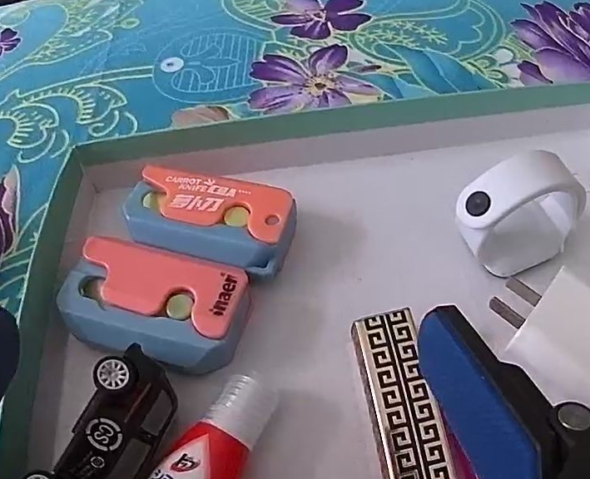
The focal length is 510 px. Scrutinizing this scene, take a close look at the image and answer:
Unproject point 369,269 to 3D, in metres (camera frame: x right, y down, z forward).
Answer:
(0.031, 0.012, 0.207)

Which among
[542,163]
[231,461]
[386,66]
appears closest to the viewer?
[231,461]

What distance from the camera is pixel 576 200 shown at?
18.5 cm

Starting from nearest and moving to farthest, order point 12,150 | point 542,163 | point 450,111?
point 542,163 → point 450,111 → point 12,150

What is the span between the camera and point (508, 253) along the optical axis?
19.5 cm

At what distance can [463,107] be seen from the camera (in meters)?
0.233

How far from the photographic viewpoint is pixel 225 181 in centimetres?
21.2

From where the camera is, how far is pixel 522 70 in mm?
283

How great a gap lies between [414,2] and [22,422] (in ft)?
1.132

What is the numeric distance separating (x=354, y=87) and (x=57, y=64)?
0.653 feet

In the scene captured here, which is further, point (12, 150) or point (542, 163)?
point (12, 150)

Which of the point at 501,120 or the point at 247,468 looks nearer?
the point at 247,468

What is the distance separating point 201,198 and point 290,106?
95mm

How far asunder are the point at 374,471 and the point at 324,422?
0.99 inches

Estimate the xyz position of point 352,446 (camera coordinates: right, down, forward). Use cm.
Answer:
(2.1, 7.0, 16.3)

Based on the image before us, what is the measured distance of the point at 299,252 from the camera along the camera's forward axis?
0.213 metres

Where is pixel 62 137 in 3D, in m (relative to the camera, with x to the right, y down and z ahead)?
(-0.132, -0.057, 0.266)

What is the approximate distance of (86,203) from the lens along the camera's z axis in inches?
8.95

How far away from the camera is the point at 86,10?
34.4cm

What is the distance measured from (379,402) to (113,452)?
8.3 centimetres

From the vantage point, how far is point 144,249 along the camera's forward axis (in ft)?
0.629

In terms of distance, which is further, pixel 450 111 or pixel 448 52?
pixel 448 52

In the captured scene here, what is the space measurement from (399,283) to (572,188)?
7.9cm
